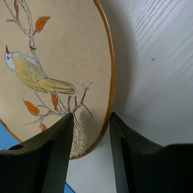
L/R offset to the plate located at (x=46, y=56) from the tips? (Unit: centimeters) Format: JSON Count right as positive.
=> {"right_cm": -4.5}
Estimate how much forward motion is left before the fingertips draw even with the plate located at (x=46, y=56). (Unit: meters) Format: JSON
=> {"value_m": 0.053}
